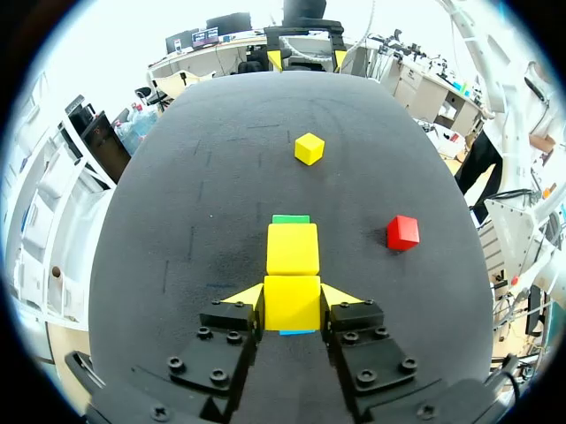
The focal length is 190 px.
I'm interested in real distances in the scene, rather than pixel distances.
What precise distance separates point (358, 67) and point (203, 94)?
2.597 metres

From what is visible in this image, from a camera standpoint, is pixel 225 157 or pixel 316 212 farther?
pixel 225 157

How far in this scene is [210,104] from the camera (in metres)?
0.370

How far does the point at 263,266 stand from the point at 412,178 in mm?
272

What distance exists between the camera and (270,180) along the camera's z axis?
0.249 meters

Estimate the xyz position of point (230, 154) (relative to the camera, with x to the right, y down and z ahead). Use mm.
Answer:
(-98, -99, 275)

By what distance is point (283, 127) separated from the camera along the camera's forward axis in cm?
31.1

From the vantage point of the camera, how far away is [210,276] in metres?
0.183

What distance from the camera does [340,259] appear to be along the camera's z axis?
7.79 inches

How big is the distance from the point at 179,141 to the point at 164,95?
187.3 cm

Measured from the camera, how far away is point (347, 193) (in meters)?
0.242

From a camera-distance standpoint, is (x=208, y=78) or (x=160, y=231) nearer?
(x=160, y=231)

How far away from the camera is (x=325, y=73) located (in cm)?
48.7

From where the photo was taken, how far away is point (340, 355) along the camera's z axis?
0.055 meters

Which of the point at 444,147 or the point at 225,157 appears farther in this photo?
the point at 444,147

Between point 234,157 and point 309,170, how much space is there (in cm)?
11.6

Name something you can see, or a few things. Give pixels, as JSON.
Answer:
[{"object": "blue cube", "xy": [295, 332]}]

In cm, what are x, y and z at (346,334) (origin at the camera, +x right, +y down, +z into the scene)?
(2.2, 4.8, 6.2)
